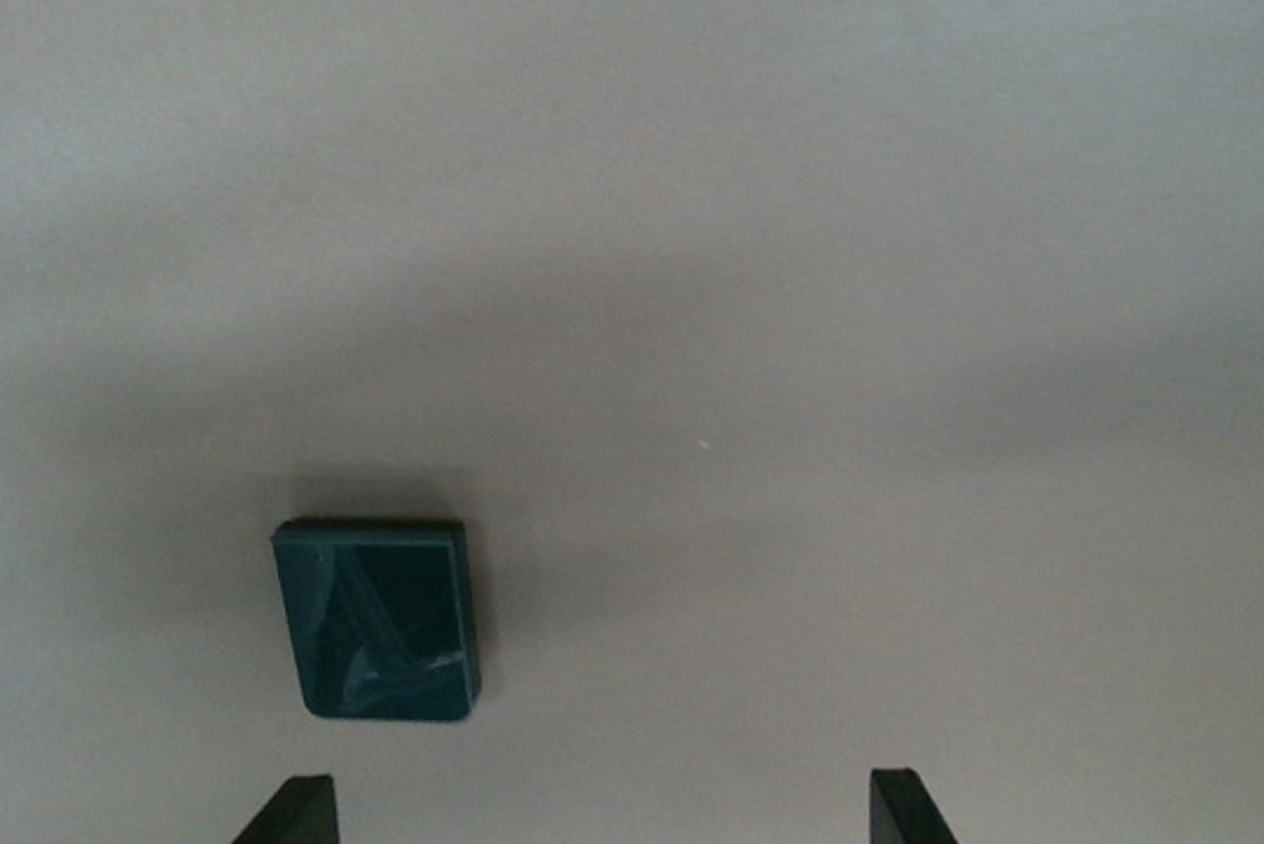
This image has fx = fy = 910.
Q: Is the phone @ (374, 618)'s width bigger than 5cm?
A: yes
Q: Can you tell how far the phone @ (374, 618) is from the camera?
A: The camera is 345mm from the phone @ (374, 618).
